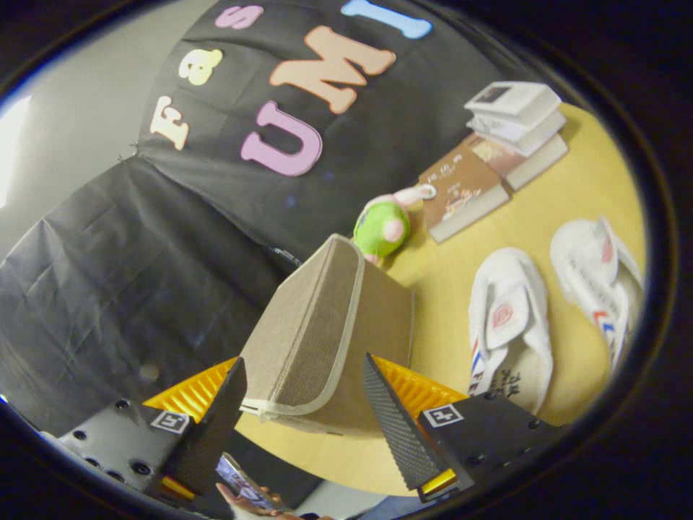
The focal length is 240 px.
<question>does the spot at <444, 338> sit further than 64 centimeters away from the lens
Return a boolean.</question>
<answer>False</answer>
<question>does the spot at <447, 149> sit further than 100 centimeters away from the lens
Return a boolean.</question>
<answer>False</answer>
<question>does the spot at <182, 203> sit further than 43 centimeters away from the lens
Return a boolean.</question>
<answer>True</answer>
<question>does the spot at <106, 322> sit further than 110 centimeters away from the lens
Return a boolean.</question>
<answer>False</answer>
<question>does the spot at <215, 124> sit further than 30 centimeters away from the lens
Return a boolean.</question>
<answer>True</answer>
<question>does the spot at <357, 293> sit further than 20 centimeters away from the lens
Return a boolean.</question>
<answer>True</answer>
